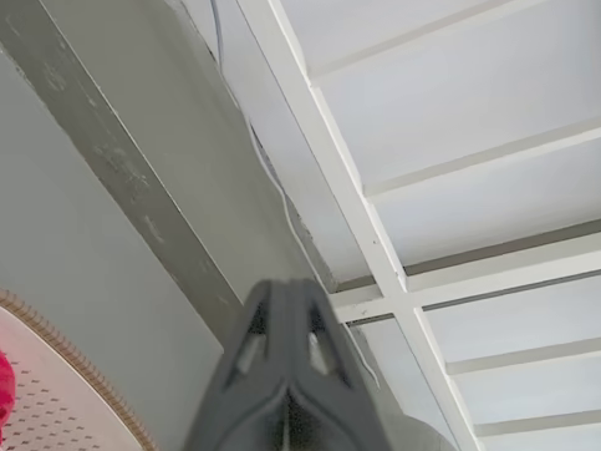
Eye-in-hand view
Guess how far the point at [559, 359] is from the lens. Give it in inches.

40.3

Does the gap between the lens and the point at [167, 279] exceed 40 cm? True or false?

True.

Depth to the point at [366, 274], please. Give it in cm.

119.0

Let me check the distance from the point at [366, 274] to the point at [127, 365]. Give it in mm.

593

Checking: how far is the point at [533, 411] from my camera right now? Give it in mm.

1262

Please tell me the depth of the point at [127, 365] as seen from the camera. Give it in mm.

704

